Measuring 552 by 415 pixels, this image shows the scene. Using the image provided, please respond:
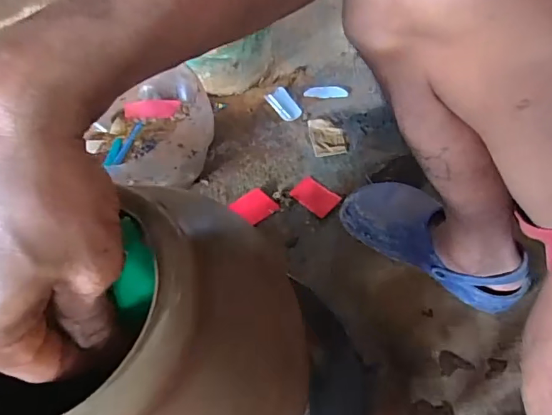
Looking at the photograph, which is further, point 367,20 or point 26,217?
point 367,20

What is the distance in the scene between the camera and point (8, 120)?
17.3 centimetres

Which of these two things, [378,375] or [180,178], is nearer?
[378,375]

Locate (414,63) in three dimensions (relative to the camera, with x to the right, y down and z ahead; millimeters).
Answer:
(89, -92, 290)

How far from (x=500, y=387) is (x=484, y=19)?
0.472m

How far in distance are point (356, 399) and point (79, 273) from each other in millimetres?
448

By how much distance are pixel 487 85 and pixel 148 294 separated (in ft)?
0.775

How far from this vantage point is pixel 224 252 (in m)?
0.320

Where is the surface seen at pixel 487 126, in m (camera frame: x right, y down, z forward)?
(0.147, -0.056, 0.312)

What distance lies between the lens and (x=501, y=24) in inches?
9.64

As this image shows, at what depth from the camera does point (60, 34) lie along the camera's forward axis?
184mm

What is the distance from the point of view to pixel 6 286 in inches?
7.11

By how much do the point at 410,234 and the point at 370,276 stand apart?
3.71 inches

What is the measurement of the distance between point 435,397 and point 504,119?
38.8cm

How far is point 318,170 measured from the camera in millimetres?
752

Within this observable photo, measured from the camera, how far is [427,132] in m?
0.340

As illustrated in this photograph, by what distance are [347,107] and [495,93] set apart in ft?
1.735

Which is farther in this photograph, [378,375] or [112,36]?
[378,375]

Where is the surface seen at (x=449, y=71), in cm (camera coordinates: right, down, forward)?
(10.7, -8.4, 27.8)

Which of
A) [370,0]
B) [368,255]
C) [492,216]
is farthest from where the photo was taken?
[368,255]

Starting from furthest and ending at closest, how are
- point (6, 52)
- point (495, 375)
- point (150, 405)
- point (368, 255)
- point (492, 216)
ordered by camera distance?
1. point (368, 255)
2. point (495, 375)
3. point (492, 216)
4. point (150, 405)
5. point (6, 52)

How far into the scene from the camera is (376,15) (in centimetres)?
26.9

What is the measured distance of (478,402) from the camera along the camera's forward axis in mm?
548
